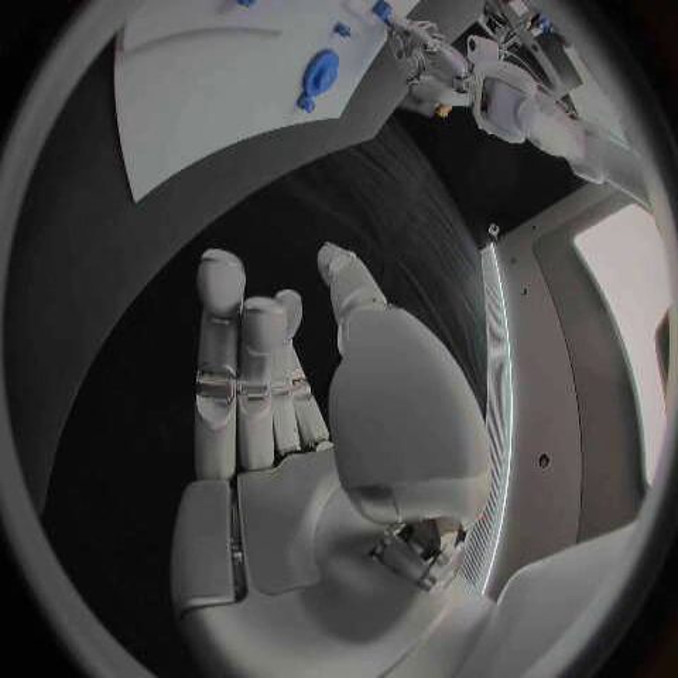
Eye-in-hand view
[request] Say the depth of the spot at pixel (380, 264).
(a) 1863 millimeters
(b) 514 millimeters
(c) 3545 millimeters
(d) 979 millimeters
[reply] d
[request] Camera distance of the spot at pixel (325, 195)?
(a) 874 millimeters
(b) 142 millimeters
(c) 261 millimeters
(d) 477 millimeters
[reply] a
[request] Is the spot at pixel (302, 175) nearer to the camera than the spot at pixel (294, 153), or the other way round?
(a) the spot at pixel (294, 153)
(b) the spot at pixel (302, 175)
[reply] a
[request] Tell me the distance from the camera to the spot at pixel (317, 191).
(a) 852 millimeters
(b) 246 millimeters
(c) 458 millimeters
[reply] a
